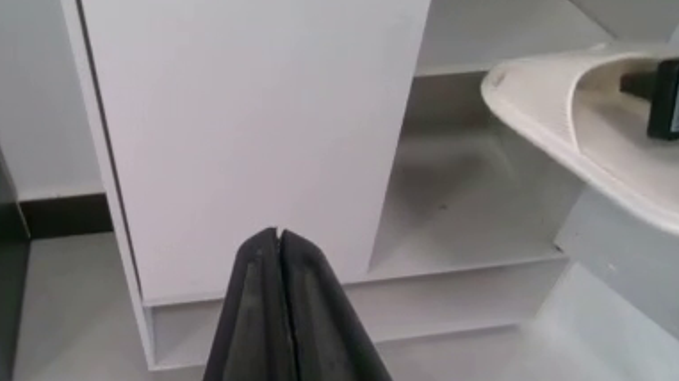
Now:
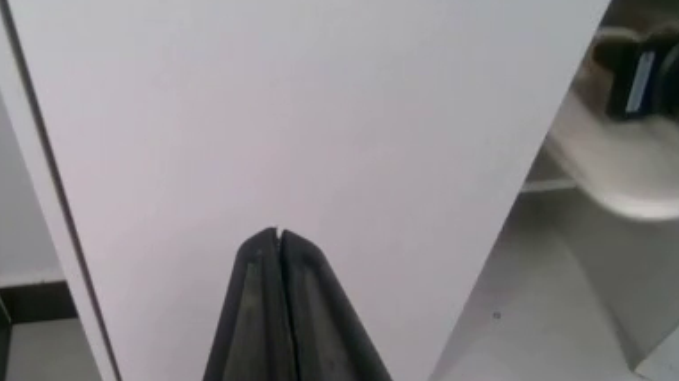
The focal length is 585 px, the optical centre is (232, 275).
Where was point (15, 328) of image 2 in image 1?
[33, 243]
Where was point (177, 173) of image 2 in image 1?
[168, 24]
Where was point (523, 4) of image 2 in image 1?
out of view
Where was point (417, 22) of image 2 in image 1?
out of view
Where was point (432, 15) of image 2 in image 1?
out of view
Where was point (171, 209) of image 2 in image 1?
[164, 57]
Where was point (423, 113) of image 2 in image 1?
out of view
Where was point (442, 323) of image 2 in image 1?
[381, 179]
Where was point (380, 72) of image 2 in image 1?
out of view
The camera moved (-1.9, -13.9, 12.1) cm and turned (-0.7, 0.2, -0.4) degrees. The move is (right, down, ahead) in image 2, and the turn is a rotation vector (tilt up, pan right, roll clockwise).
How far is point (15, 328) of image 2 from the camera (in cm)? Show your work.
In image 1: (33, 243)
Lens distortion: small
With the camera's turn undone = (33, 243) rotated by (0.7, -0.2, 0.4) degrees = (31, 234)
Shift in y = 234 - 328 = -94 px
Pixels from centre = 234 - 275 = -41 px
Depth = (focal length · move down - pixels from centre · move ahead) / shift = (585 · (-13.9) - (-41) · 12.1) / (-94) = (-8131.5 - (-496.1)) / (-94) = -7635.4 / (-94) = 81.2 cm
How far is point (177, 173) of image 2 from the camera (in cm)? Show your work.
In image 1: (168, 24)
Lens distortion: small
With the camera's turn undone = (168, 24) rotated by (0.7, -0.2, 0.4) degrees = (167, 15)
Shift in y = 15 - 173 = -158 px
Pixels from centre = 15 - 275 = -260 px
Depth = (focal length · move down - pixels from centre · move ahead) / shift = (585 · (-13.9) - (-260) · 12.1) / (-158) = (-8131.5 - (-3146)) / (-158) = -4985.5 / (-158) = 31.6 cm
